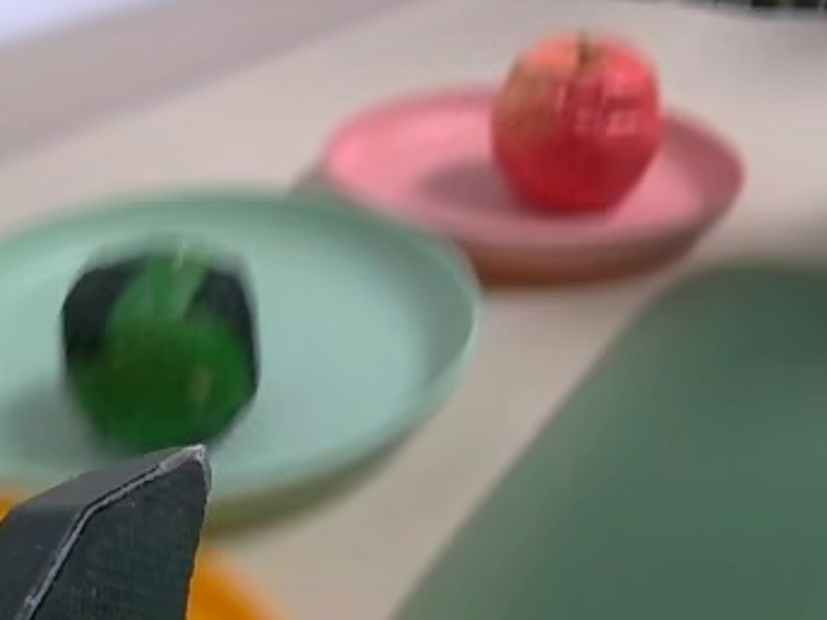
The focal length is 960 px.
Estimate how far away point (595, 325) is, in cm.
34.5
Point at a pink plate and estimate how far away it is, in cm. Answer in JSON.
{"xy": [412, 159], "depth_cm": 45.2}
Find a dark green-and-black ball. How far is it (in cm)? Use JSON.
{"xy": [159, 352], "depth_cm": 25.3}
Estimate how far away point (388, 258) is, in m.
0.36
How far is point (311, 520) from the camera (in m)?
0.26
